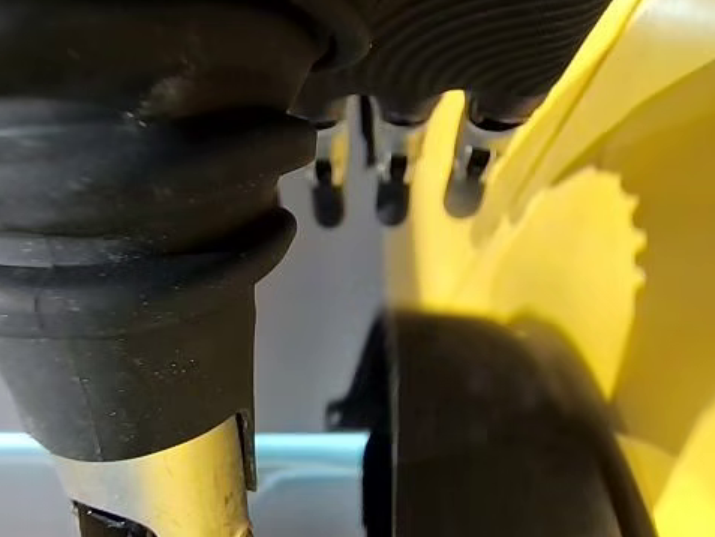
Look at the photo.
The distance between the lens and the point at <329, 162> is 5.6 inches.
Measured point to point, the point at <679, 414> and the point at <66, 423> are 4.7 inches apart.
Seen from the camera, the point at <667, 326> lies at a depth of 4.3 inches.
When the point at <441, 314> and the point at <3, 252> are compared by camera distance, the farther is the point at <441, 314>.
The z-distance from the camera to the point at <382, 20> is 2.8 inches.
Measured from the camera, the point at <679, 414> is 4.1 inches away.
